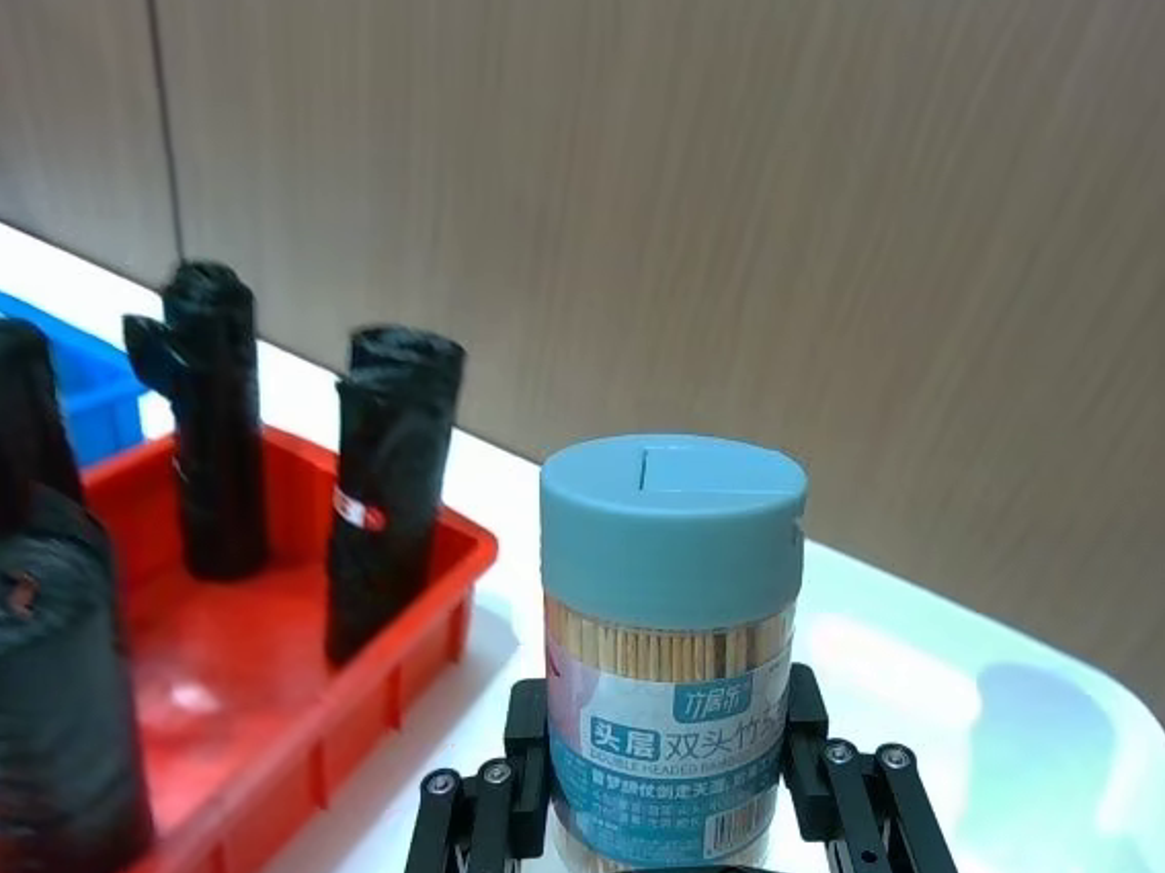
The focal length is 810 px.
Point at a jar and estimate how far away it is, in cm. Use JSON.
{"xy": [673, 531], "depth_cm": 11.6}
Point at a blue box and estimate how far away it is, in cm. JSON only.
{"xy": [95, 376], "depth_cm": 44.9}
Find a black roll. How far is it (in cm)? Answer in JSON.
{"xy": [193, 357], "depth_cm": 34.7}
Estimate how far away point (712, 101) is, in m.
0.413
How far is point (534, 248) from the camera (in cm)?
49.6
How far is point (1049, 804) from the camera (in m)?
0.339
